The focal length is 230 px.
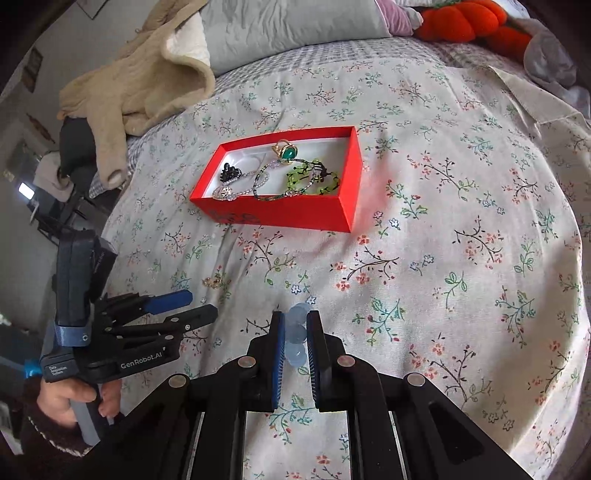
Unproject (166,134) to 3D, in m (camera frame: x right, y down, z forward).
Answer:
(-0.370, -0.357, 0.496)

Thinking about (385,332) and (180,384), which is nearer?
(180,384)

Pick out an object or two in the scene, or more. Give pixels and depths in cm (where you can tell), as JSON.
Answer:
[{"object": "beige garment", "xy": [140, 81]}, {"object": "green bead bracelet", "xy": [314, 181]}, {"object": "red box", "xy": [295, 218], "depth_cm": 21.6}, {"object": "grey pillow", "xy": [288, 29]}, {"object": "orange plush", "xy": [469, 22]}, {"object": "green stone", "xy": [286, 150], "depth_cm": 21.1}]

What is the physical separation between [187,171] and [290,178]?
0.908 feet

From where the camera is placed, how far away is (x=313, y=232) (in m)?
0.226

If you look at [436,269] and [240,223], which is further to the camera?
[240,223]

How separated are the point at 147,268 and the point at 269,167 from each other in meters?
0.251

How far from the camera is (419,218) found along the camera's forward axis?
0.190 meters

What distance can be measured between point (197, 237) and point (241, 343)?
0.168 meters

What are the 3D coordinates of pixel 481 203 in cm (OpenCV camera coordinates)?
(18.6, -5.7, 16.8)

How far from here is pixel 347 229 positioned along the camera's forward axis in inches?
8.17

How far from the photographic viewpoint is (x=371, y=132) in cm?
25.0

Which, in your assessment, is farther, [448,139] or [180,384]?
[448,139]

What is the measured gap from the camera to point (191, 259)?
279mm

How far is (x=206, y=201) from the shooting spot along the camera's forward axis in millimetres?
231

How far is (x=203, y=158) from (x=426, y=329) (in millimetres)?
448

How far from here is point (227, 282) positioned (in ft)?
0.796

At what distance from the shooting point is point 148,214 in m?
0.370
